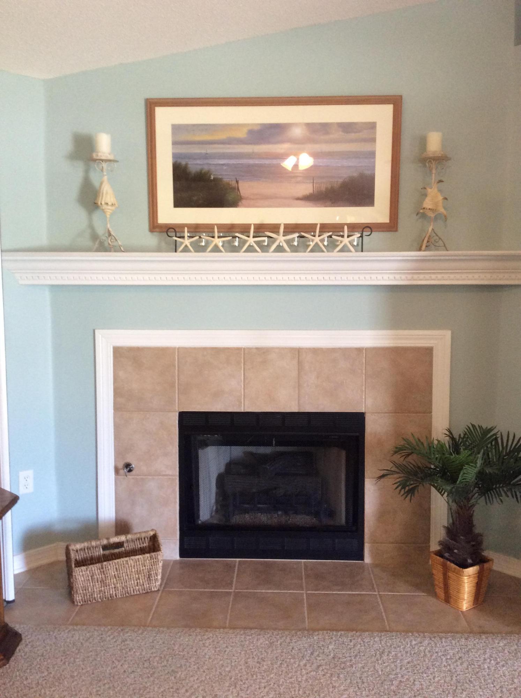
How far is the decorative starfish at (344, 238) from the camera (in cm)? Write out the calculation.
Edges: (331, 236), (360, 236)
Actual size ≈ 13.8 cm
Size in pixels = 360 − 331 = 29 px
Focal length ≈ 640 px
Depth = focal length × actual size ÷ size in pixels = 640 × 13.8 ÷ 29 = 304.6 cm
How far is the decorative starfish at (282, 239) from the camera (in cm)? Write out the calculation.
Edges: (265, 233), (297, 233)
Actual size ≈ 15.5 cm
Size in pixels = 297 − 265 = 32 px
Depth = focal length × actual size ÷ size in pixels = 640 × 15.5 ÷ 32 = 310.0 cm
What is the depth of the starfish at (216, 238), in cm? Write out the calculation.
Edges: (201, 238), (231, 238)
Actual size ≈ 14.1 cm
Size in pixels = 231 − 201 = 30 px
Depth = focal length × actual size ÷ size in pixels = 640 × 14.1 ÷ 30 = 300.8 cm
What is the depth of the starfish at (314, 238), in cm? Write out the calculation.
Edges: (300, 233), (327, 252)
Actual size ≈ 15.5 cm
Size in pixels = √((327 − 300)² + (252 − 233)²) = 33 px
Depth = focal length × actual size ÷ size in pixels = 640 × 15.5 ÷ 33 = 300.6 cm
